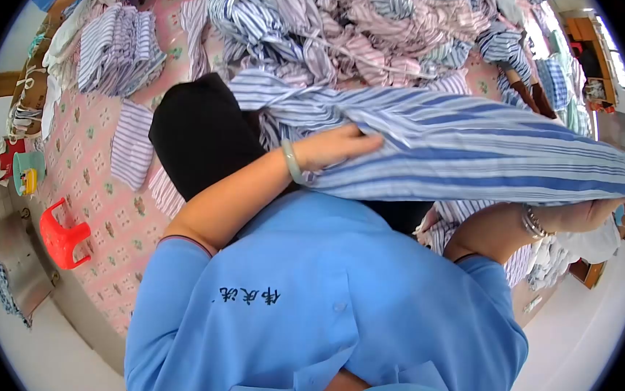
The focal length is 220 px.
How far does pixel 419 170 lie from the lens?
0.220m

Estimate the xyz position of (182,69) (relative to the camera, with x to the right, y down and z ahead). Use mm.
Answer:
(-480, -469, 629)

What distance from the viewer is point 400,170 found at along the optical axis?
9.85 inches

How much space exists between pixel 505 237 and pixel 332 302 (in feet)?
0.786

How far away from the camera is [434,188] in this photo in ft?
0.696

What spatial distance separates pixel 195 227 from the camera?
271 mm

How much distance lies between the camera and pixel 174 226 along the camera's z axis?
25.4 centimetres

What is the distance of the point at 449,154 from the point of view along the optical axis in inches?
7.08

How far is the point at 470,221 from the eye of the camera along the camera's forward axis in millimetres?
277

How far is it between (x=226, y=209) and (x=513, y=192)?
32.5 cm

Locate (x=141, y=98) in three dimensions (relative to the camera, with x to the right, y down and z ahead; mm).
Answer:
(-669, -382, 620)

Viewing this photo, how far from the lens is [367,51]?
558 mm

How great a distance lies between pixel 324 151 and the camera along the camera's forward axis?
0.946ft

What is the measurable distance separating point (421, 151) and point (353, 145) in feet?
0.303

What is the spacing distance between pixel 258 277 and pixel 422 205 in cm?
36.7

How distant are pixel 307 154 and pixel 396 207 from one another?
0.234 metres

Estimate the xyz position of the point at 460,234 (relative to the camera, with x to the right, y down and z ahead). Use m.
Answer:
(0.239, 0.062, 0.298)

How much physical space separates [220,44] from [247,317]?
0.823 meters
